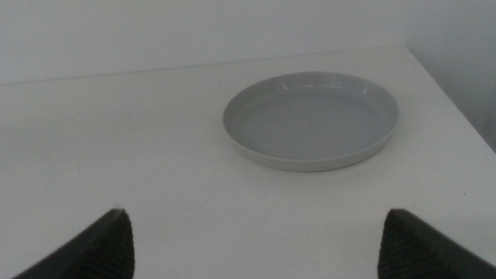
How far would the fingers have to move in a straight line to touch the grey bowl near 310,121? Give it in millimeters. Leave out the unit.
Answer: 344
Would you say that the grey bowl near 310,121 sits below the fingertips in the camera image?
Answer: no
